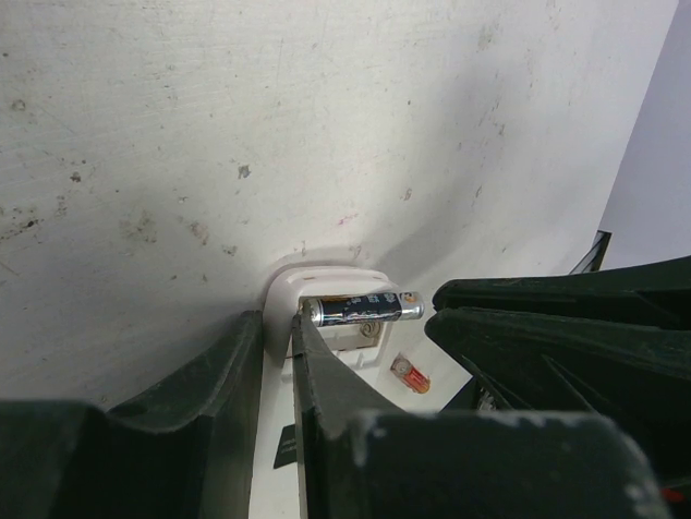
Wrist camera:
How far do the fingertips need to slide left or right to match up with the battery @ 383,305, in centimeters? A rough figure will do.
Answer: Looks like 4 cm right.
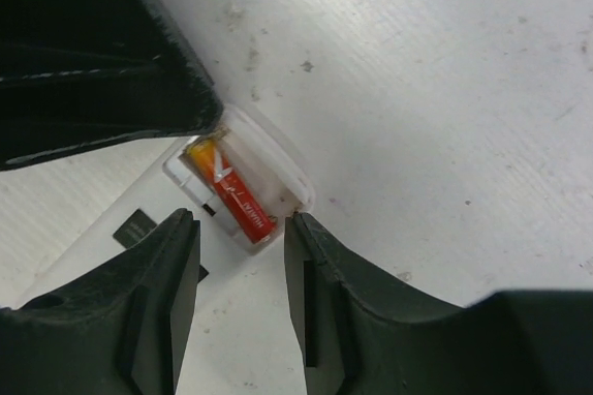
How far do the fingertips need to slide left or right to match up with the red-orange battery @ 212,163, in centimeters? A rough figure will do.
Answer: Looks like 1 cm left.
